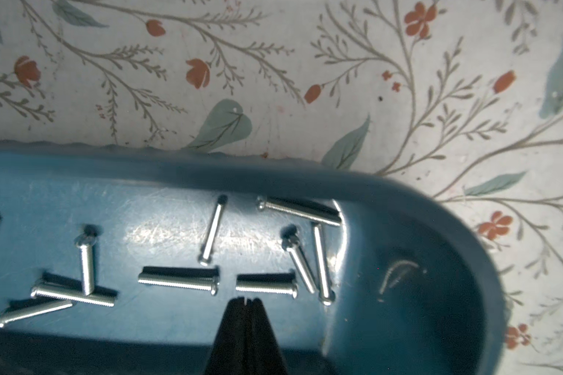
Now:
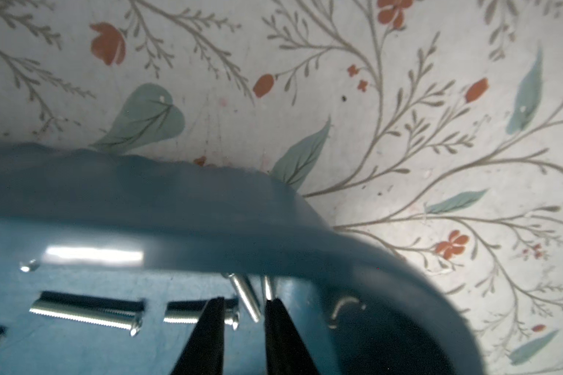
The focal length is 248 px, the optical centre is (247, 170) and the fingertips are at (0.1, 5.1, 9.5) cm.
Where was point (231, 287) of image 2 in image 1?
[290, 260]
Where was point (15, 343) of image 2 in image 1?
[123, 305]
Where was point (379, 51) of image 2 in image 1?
[409, 58]
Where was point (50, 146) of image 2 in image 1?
[155, 147]
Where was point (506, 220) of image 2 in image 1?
[551, 200]
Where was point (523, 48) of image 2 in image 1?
[546, 41]
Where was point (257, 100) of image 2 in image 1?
[308, 105]
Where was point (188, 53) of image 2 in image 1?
[254, 74]
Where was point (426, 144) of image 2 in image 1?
[459, 132]
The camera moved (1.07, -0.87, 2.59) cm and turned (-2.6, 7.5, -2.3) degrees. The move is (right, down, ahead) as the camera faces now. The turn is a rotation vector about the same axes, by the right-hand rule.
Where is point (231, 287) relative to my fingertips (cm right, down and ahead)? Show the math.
Same point in image 1: (290, 260)
Lens distortion: small
Without the rotation = (290, 260) rotated by (2.6, -7.5, 2.3) degrees = (253, 247)
Shift in y = 247 - 287 = -40 px
Pixels from centre = 247 - 170 = 77 px
Depth = (focal length * move down - pixels from centre * move ahead) / shift = (248 * (-0.87) - 77 * 2.59) / (-40) = (-215.76 - 199.43) / (-40) = -415.19 / (-40) = 10.4 cm
Right of the camera ≈ -0.7 cm
Down from the camera ≈ 4.6 cm
Offset = (right, down, depth) - fingertips = (-0.7, 4.6, 10.4) - (0.1, 5.1, 9.5) = (-0.8, -0.5, 0.9) cm
If I closed now, would that point be between the fingertips? maybe
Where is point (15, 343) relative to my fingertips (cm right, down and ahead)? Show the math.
Same point in image 1: (123, 305)
Lens distortion: small
Without the rotation = (123, 305) rotated by (2.6, -7.5, 2.3) degrees = (77, 295)
Shift in x = 77 - 15 = 62 px
Pixels from centre = 77 - 247 = -170 px
Depth = (focal length * move right - pixels from centre * move ahead) / shift = (248 * 1.07 - (-170) * 2.59) / 62 = (265.36 - (-440.3)) / 62 = 705.66 / 62 = 11.4 cm
Right of the camera ≈ -10.7 cm
Down from the camera ≈ 7.5 cm
Offset = (right, down, depth) - fingertips = (-10.7, 7.5, 11.4) - (0.1, 5.1, 9.5) = (-10.8, 2.4, 1.9) cm
If I closed now, would that point be between the fingertips? no
